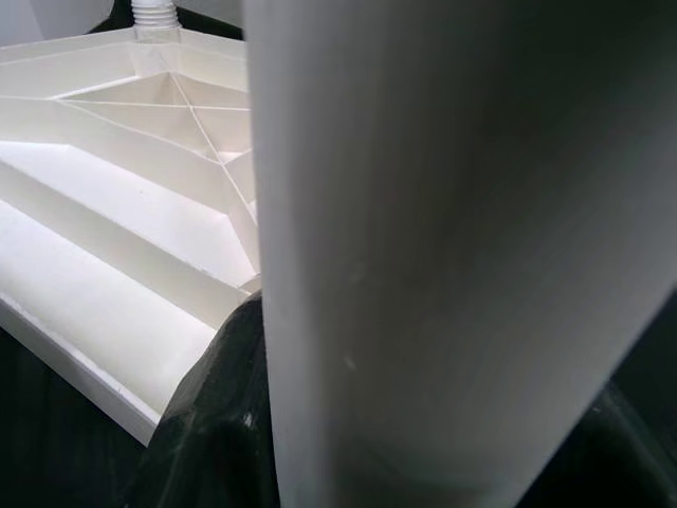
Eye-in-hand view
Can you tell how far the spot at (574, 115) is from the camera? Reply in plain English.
The camera sees the spot at (574, 115) at a depth of 4.5 centimeters.
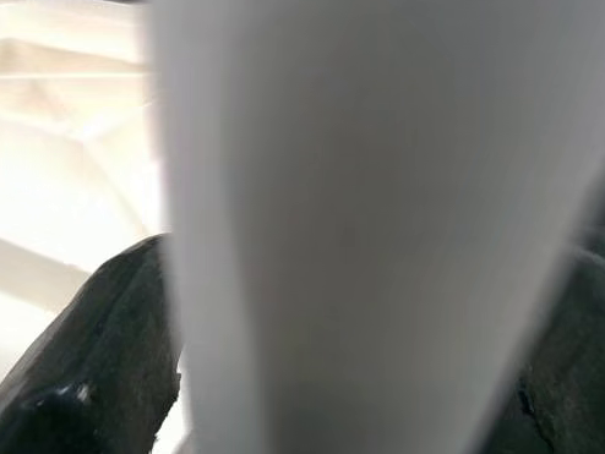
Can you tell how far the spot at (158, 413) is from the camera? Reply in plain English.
The camera sees the spot at (158, 413) at a depth of 8.1 centimeters.
